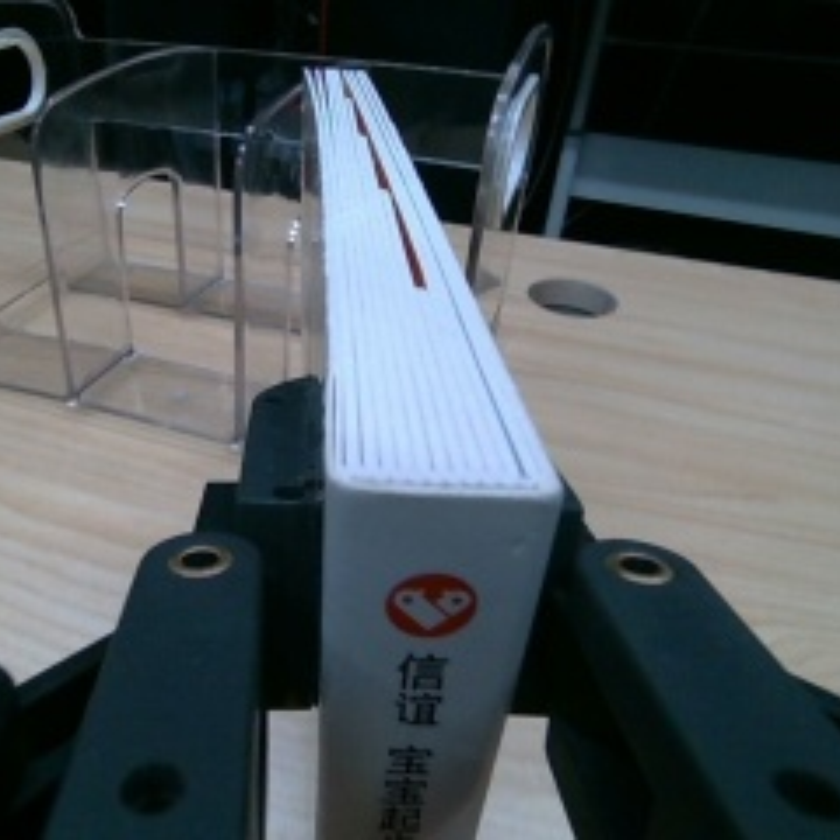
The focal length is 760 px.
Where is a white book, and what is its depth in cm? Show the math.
Pixel: (442, 477)
Endpoints: (327, 455), (544, 451)
Size in pixels = √((544 - 327)² + (455 - 451)²) = 217 px
True size ≈ 2.0 cm
Depth = focal length × true size / size in pixels = 760 × 2.0 / 217 = 7.0 cm
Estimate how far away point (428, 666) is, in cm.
7.6
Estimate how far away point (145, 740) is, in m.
0.053
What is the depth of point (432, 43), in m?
1.663
